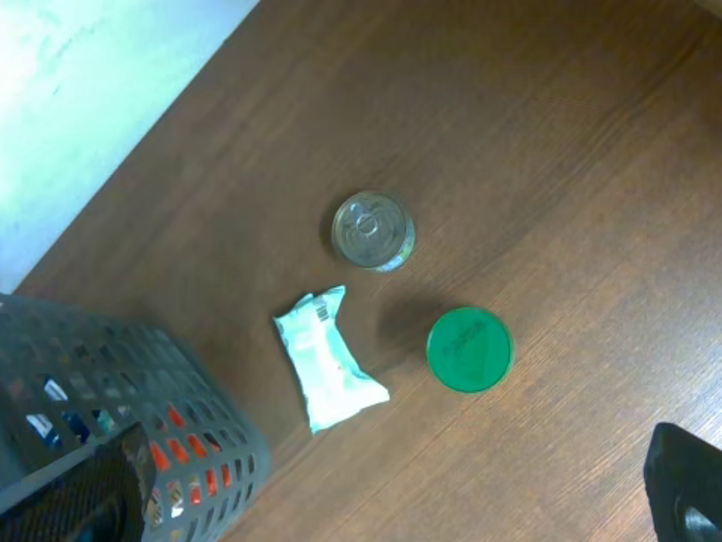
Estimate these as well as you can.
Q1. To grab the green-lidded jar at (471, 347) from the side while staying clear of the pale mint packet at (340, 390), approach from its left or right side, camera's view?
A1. Right

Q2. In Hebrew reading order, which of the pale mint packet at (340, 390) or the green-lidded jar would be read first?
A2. The green-lidded jar

